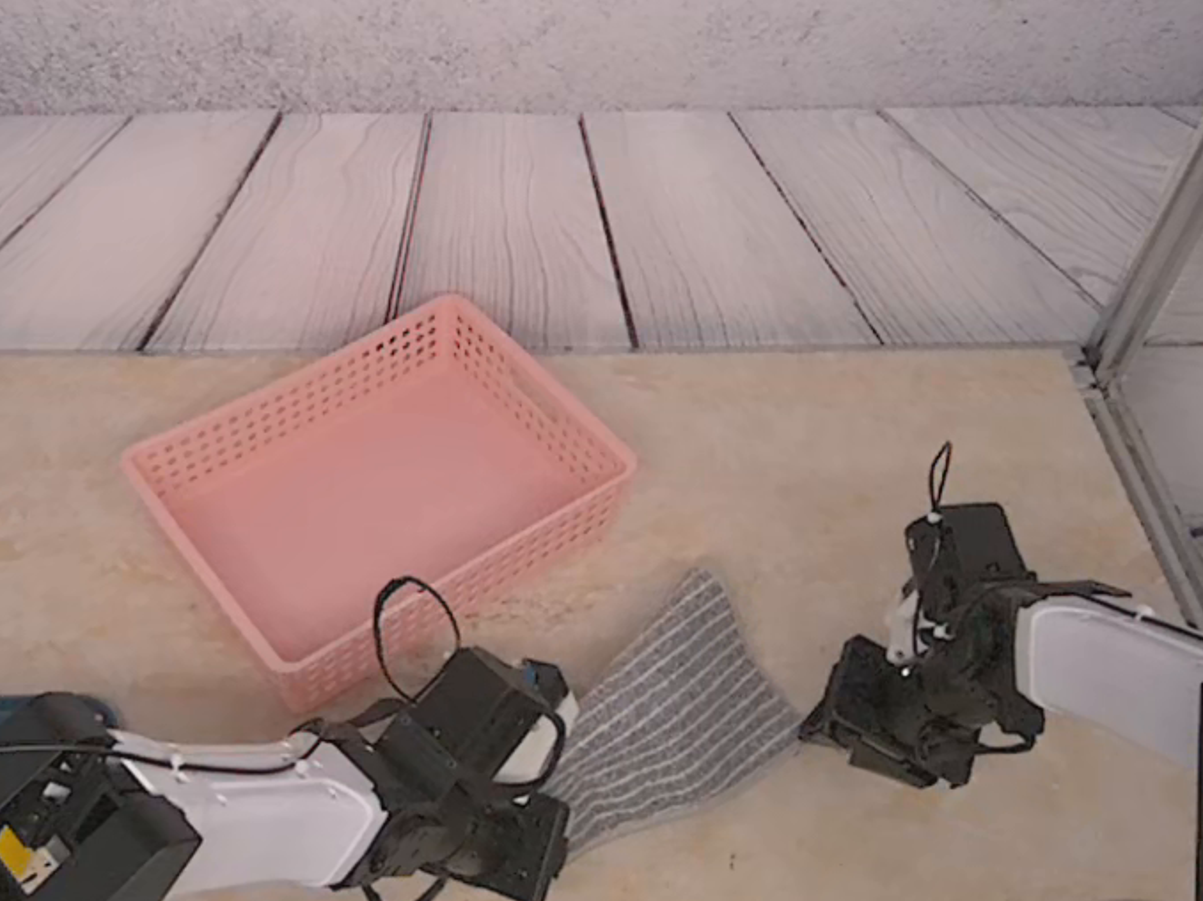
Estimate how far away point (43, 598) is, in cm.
107.4
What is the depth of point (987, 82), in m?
1.062
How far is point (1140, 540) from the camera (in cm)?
110.7
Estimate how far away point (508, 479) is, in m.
1.142
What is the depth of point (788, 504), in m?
1.135
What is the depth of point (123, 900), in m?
0.489
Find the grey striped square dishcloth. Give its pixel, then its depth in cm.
(682, 701), 93.0 cm
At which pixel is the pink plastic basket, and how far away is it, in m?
(430, 451), 1.138 m
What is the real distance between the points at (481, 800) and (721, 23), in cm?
61.2
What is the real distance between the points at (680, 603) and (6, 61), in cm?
66.7
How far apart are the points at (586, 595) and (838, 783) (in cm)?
23.5
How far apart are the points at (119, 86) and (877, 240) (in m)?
0.661
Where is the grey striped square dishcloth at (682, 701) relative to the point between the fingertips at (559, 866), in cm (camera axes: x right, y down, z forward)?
8.7, -11.0, 1.6
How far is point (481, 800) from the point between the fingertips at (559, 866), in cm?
14.4
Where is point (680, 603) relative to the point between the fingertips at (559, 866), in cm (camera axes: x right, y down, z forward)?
9.6, -17.2, 6.8
